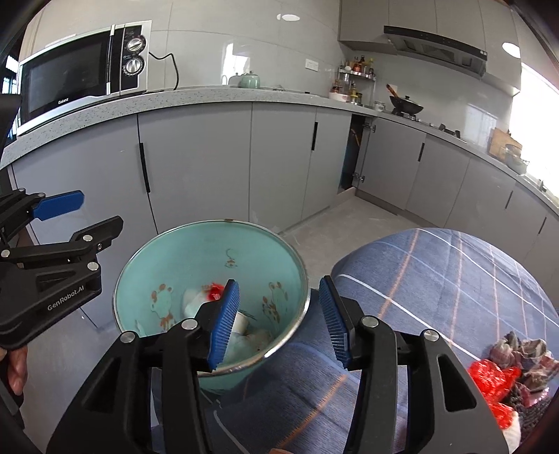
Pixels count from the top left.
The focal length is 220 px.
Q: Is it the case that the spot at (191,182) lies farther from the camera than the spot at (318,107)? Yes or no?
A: no
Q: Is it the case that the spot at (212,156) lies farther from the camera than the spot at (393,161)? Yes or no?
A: no
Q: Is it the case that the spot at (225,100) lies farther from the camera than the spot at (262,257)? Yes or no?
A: yes
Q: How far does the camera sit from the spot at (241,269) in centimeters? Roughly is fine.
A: roughly 34 cm
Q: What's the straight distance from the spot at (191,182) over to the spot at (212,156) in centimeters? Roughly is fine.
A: roughly 11 cm
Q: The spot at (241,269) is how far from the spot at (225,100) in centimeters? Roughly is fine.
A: roughly 51 cm
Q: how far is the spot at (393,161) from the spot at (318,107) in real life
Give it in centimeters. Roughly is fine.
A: roughly 91 cm
